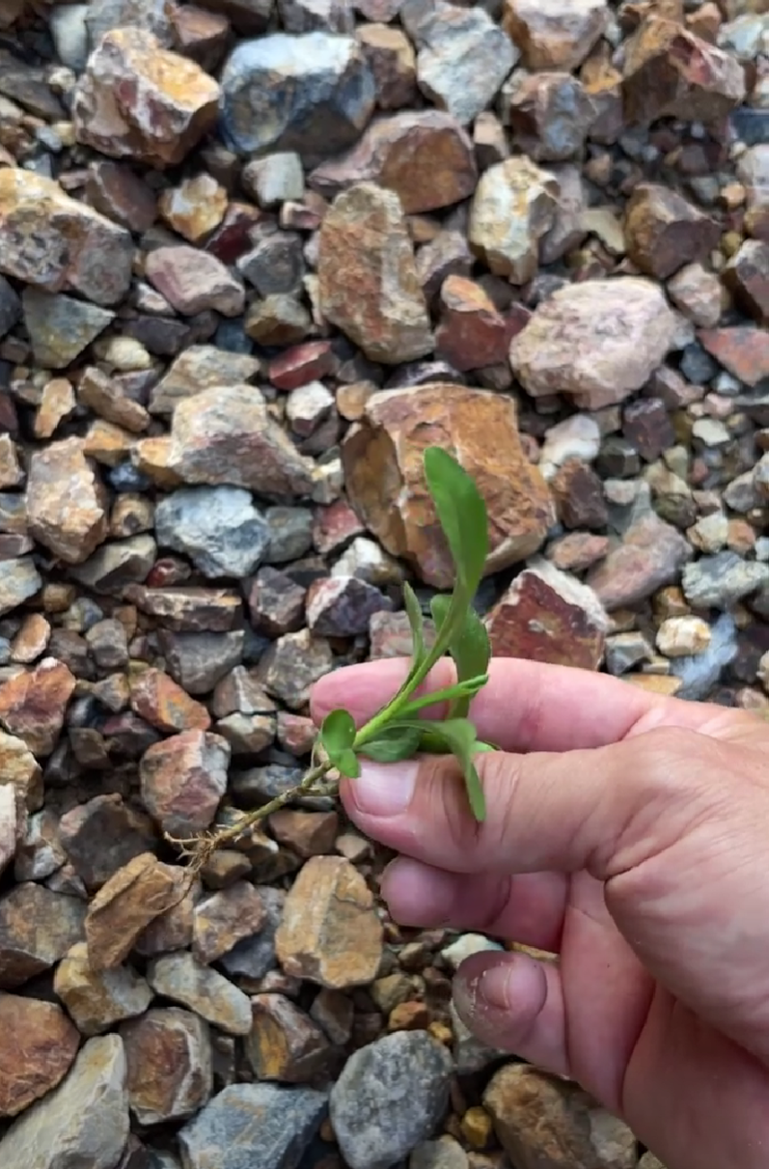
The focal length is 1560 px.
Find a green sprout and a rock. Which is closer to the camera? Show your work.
Green sprout: at (408, 707), depth ~ 32.6 cm
Rock: at (471, 448), depth ~ 42.3 cm
Compare the depths: 32.6 < 42.3
Answer: green sprout
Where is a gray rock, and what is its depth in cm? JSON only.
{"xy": [296, 95], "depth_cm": 43.9}
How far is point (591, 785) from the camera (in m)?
0.304
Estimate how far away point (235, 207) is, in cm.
44.2
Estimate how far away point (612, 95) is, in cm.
46.8
